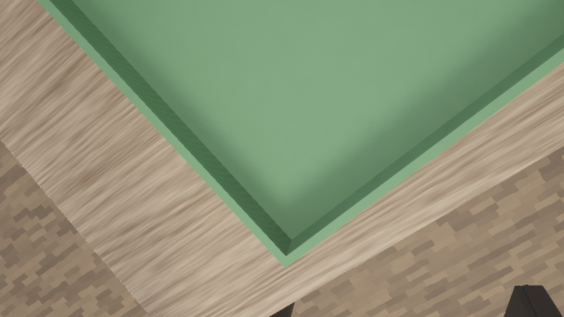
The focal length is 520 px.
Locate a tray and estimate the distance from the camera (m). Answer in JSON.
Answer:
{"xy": [318, 65], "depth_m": 0.331}

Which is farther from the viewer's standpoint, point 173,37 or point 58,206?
point 58,206

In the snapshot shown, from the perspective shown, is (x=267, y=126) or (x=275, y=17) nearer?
(x=275, y=17)

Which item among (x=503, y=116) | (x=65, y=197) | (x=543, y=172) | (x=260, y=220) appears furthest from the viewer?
(x=543, y=172)

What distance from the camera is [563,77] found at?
0.311 metres

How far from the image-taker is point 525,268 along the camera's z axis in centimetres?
133.3

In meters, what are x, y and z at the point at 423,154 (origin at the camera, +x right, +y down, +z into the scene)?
(0.084, -0.003, 0.311)

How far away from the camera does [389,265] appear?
1.395m

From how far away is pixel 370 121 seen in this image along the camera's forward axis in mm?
336

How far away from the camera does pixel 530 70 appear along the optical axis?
0.290 meters

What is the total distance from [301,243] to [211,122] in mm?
101

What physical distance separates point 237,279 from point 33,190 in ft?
4.312

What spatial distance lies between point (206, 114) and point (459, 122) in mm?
163

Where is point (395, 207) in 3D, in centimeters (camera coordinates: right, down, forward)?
(7.7, 3.3, 35.4)

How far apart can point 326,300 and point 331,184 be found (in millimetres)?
1171

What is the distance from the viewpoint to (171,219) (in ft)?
1.265

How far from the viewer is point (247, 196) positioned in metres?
0.361

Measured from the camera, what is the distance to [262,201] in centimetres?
36.6
